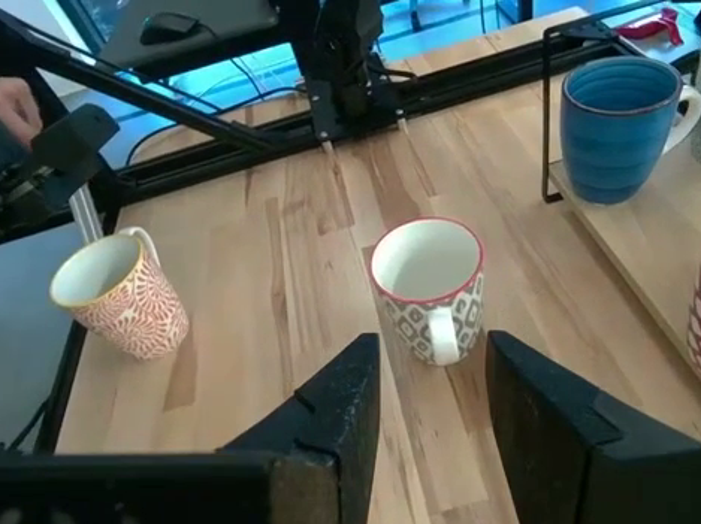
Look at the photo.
Q1. Consider two statements: the grey-patterned white mug at pixel [428, 254] is to the right of the orange-patterned mug at pixel [132, 320], and the grey-patterned white mug at pixel [428, 254] is to the left of the orange-patterned mug at pixel [132, 320]. Which statement holds, the second claim or the first claim?
A1. the first claim

Q2. Splitting the image down the middle and listing items per half, on which half's list, right or left, does the orange-patterned mug at pixel [132, 320] appear?
A2. left

